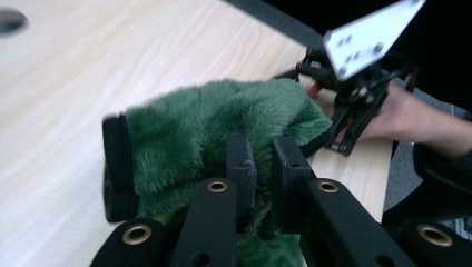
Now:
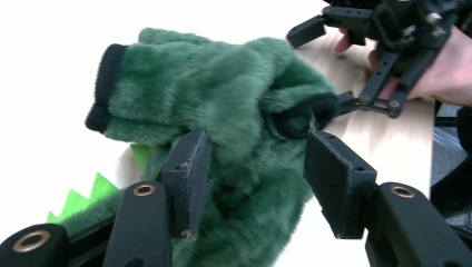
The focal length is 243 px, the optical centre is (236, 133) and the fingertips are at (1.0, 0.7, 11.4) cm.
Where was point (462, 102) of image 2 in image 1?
[412, 140]
